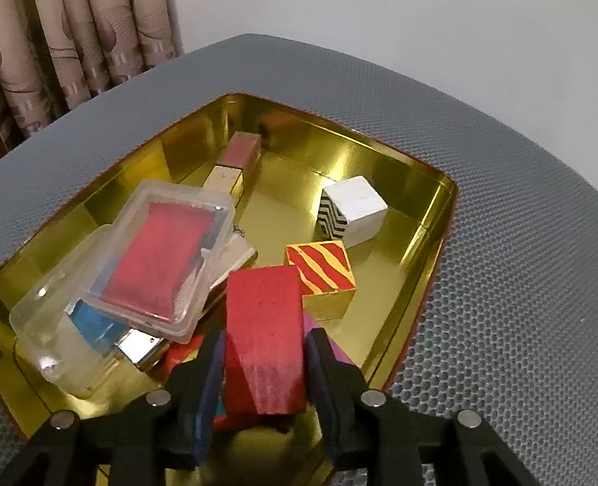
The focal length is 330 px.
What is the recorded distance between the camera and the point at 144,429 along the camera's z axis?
0.06 metres

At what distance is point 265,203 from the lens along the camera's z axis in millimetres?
238

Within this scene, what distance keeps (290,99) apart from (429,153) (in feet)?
0.57

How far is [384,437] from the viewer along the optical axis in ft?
0.21

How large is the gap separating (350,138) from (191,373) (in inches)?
7.56

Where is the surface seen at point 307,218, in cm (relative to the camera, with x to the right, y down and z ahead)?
(0.7, -1.8, 23.3)

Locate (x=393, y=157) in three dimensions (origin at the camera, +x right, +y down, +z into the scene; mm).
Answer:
(67, -60, 217)

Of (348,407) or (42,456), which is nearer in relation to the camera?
(42,456)

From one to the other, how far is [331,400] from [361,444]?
17mm

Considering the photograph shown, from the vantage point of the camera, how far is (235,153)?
0.23 m

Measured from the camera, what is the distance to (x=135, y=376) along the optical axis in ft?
0.50

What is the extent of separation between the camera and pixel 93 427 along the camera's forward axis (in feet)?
0.20

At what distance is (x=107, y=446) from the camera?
0.06 m

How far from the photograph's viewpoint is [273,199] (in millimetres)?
241

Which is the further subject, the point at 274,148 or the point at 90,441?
the point at 274,148

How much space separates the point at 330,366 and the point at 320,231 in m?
0.14
